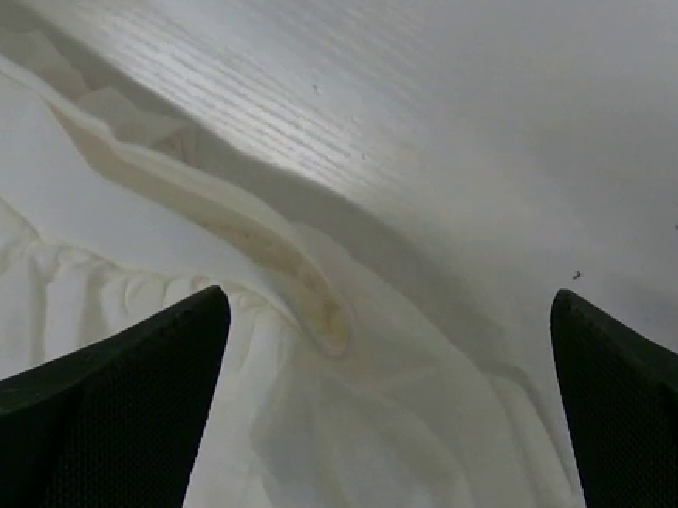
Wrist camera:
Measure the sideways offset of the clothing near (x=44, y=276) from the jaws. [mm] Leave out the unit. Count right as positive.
-107
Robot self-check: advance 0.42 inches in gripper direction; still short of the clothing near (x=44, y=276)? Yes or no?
Yes.
